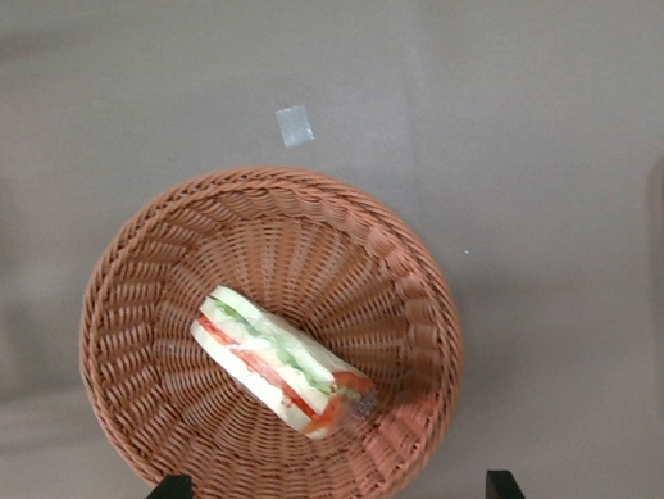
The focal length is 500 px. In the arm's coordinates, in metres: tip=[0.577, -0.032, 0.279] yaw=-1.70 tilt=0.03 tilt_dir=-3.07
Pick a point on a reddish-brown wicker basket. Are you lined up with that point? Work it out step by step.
Reddish-brown wicker basket: at (296, 239)
Spot straight below the gripper: (354, 297)
Offset right in the picture ≈ -0.048 m
Offset up in the picture ≈ 0.050 m
Picture right, in the arm's axes = (cos(yaw), sin(yaw)) = (cos(-1.70), sin(-1.70)) = (-0.129, -0.992)
Picture up, in the arm's axes = (-sin(yaw), cos(yaw)) = (0.992, -0.129)
Move = offset right · picture right + offset up · picture up = -0.048 · (-0.129, -0.992) + 0.050 · (0.992, -0.129) = (0.056, 0.041) m
Goal = tip + move = (0.577, -0.032) + (0.056, 0.041) = (0.633, 0.009) m
Distance to move = √(0.056² + 0.041²) = 0.069 m
Lined up (within 0.02 m)? 0.069 ≥ 0.02, so no
